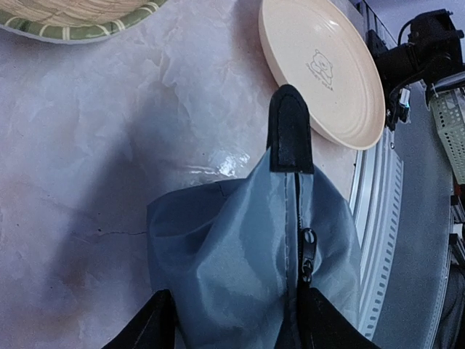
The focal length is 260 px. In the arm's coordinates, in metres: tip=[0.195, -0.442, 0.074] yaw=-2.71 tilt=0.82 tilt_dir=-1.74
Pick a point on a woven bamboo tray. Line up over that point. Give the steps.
Woven bamboo tray: pixel (96, 21)
Spot straight below the gripper: (236, 302)
Gap right in the picture ≈ -0.069 m
Gap up in the picture ≈ 0.140 m
Picture right, in the arm's axes = (cos(yaw), sin(yaw)) = (cos(-2.71), sin(-2.71)) = (-0.908, -0.418)
Picture up, in the arm's axes = (-sin(yaw), cos(yaw)) = (0.418, -0.908)
Move = gap right × picture right + gap up × picture up = -0.069 × (-0.908, -0.418) + 0.140 × (0.418, -0.908) = (0.121, -0.098) m
Target = tip + move = (0.195, -0.442) + (0.121, -0.098) = (0.316, -0.540) m
Distance to move = √(0.121² + (-0.098)²) = 0.156 m
Already lined up (within 0.02 m)? 0.156 ≥ 0.02, so no
